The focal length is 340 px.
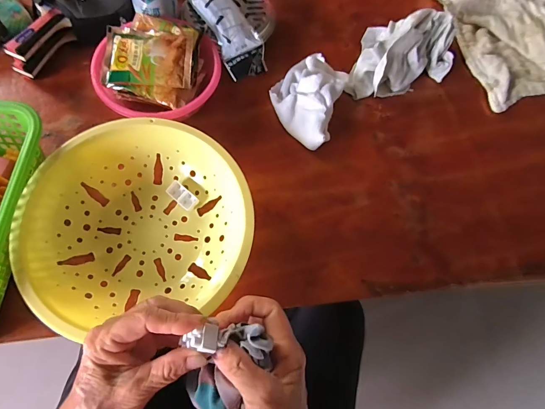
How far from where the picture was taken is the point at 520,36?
0.567 meters

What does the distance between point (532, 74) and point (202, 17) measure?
1.667 feet

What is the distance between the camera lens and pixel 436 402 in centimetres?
84.1

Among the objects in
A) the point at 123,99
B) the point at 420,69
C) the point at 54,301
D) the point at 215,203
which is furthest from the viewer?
the point at 420,69

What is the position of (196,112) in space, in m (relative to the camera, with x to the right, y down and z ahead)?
(-0.110, -0.132, 0.475)

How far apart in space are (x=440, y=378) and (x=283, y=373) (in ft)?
2.486

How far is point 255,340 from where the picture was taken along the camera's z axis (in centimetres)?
25.0

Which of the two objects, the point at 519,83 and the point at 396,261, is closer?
the point at 396,261

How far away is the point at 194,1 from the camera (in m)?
0.491

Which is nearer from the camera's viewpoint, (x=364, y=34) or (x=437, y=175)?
(x=437, y=175)

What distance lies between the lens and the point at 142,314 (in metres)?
0.239

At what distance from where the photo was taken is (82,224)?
15.64 inches

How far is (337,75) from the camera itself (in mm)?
498

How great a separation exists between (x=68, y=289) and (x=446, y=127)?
1.770 ft

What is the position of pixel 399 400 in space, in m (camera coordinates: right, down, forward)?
(0.306, 0.481, 0.864)

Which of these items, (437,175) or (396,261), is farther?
(437,175)

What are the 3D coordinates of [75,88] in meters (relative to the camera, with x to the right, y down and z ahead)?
(-0.293, -0.172, 0.473)

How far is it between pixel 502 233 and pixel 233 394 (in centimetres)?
39.7

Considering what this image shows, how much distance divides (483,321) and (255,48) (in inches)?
31.03

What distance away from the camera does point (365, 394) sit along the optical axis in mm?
889

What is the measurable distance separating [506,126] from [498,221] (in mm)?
149

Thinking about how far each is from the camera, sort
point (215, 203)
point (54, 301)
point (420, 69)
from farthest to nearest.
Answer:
point (420, 69)
point (215, 203)
point (54, 301)

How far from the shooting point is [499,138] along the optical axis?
513 mm
